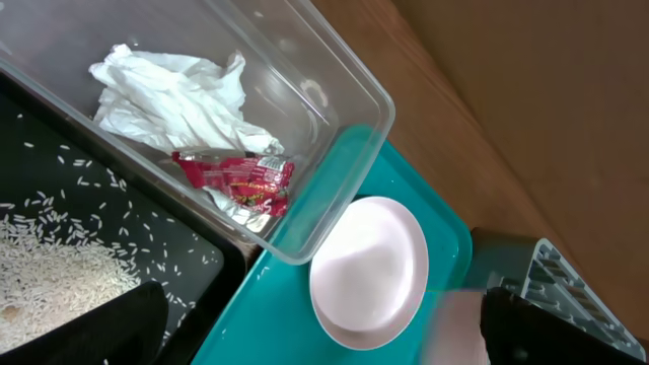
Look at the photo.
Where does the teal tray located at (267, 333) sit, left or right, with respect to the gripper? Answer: left
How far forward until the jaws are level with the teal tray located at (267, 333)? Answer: approx. 7 inches
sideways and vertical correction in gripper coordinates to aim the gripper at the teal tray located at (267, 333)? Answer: left 2 inches; down 9 inches
